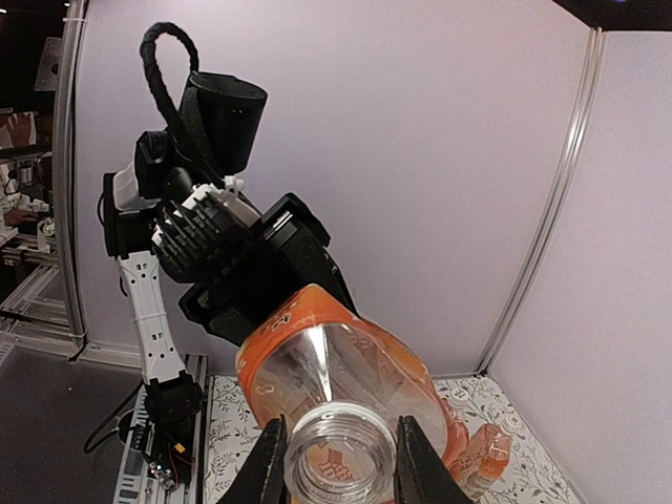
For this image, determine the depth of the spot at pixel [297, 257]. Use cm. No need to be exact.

20 centimeters

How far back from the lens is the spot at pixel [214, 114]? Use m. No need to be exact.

0.21 meters

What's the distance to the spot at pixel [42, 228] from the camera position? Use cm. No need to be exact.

87 centimeters

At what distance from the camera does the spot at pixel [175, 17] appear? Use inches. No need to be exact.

18 inches

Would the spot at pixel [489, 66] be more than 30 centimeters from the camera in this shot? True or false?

true

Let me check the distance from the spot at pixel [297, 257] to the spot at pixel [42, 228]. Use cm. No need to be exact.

114 centimeters

